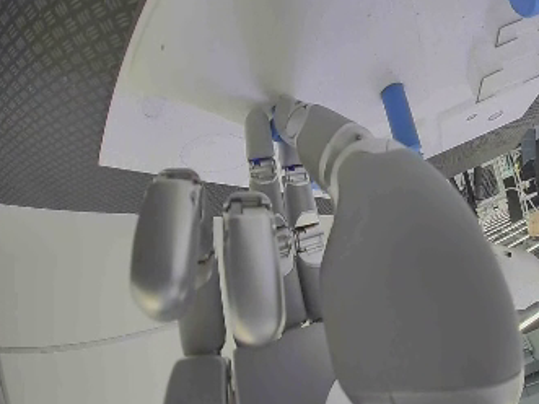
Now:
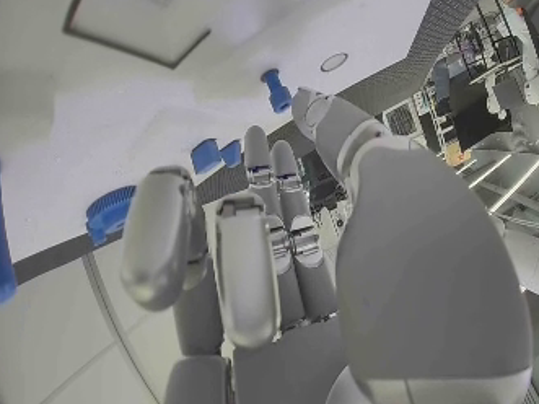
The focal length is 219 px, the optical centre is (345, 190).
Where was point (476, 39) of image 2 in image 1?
out of view
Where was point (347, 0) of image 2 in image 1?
[515, 87]
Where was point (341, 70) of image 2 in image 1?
[491, 122]
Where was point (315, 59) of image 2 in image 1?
[489, 113]
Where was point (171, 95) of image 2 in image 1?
[437, 112]
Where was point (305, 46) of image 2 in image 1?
[491, 106]
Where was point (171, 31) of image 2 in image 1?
[486, 90]
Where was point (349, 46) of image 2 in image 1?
[503, 108]
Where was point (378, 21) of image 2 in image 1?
[519, 97]
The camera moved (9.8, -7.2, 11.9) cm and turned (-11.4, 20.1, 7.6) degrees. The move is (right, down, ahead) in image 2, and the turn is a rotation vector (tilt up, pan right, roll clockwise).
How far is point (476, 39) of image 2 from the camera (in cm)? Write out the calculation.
Same point in image 1: out of view, so can't triangulate
Depth by eye ≈ 205.7 cm
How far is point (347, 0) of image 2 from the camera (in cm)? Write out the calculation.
Same point in image 1: (515, 87)
Lens distortion: too large to triangulate
Depth by eye ≈ 9.8 cm
